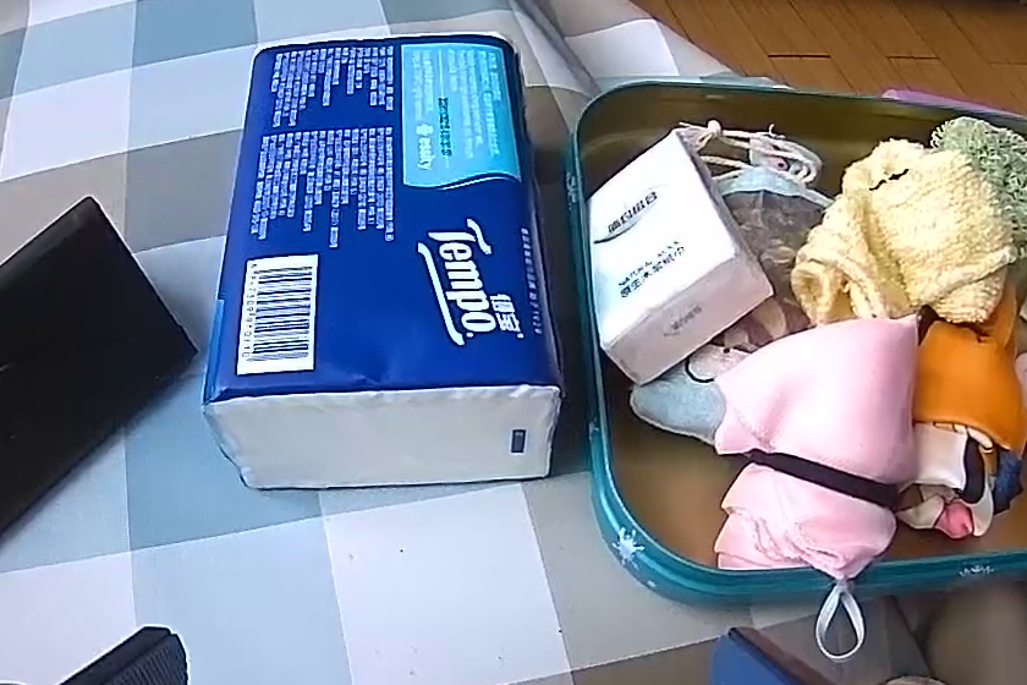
Want the yellow knit toy closer to the image centre? Push it from which side, left or right?
(1) right
(2) left
-> (1)
Suppose the frame were flipped horizontally; would the blue Tempo tissue pack near <391, 256> then be leftward of the small white tissue pack near <673, 256>?
(1) no
(2) yes
-> (1)
Would taping a card over the left half of the image leave the yellow knit toy mostly uncovered?
(1) no
(2) yes
-> (2)
